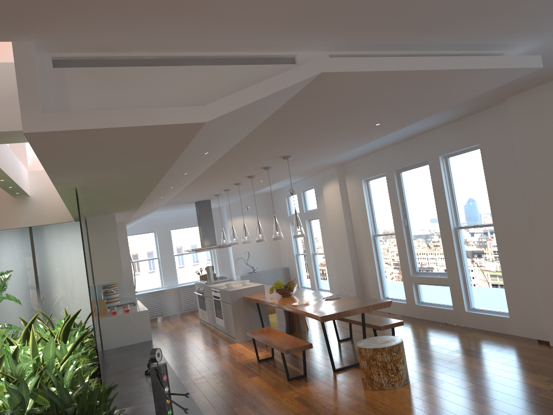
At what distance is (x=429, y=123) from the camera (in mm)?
6048

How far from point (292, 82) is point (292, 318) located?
5.59 meters

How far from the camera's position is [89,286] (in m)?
4.19

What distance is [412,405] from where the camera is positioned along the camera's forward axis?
4.10 m

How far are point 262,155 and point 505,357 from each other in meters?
3.35

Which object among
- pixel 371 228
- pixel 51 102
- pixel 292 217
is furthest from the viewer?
pixel 292 217

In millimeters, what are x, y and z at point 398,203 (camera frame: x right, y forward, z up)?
(1925, 7539, 64)

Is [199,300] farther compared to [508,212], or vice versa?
[199,300]

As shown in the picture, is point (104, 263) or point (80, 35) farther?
point (104, 263)

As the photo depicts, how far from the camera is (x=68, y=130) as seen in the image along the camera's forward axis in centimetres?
231

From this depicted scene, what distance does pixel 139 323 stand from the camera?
22.7 feet

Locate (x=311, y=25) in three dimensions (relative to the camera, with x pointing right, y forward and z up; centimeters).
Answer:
(19, 258, 98)

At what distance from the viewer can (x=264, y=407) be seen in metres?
4.58

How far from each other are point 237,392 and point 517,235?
3608 mm

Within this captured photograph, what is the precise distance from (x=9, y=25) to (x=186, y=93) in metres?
0.89

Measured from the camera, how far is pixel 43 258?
7162mm

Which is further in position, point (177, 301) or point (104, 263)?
point (177, 301)

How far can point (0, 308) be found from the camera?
6.90 m

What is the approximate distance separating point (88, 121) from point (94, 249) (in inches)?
191

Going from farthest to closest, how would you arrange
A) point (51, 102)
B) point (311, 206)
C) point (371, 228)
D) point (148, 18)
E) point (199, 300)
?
point (311, 206)
point (199, 300)
point (371, 228)
point (51, 102)
point (148, 18)

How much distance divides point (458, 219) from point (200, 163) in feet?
12.3

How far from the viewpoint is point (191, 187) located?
745cm

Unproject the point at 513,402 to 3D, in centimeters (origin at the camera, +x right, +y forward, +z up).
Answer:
(190, 385, -156)
